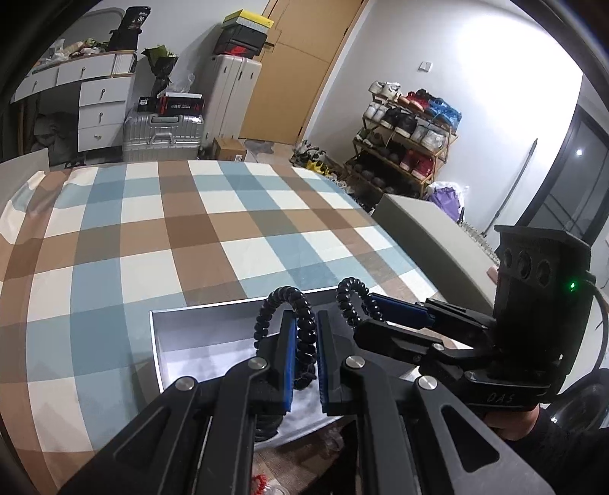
- Please tell me whether the spot at (300, 272) or the spot at (254, 132) is farther from the camera.
= spot at (254, 132)
- Please tell me whether the spot at (230, 202) or the spot at (402, 165) is farther from the camera.
= spot at (402, 165)
- Please tell me whether the spot at (316, 98) or the spot at (445, 216) is farther from the camera.
= spot at (316, 98)
- Distance between the spot at (254, 132) and the spot at (311, 106) please
Report lengths in cm. Roughly is fine.
= 67
- How far away from the viewer does the spot at (311, 106) sit? Report lengths in cm. Roughly is fine.
= 206
- Say how far the spot at (230, 202) is from the spot at (445, 216). Report lengths in cm. Roughly is fine.
= 66
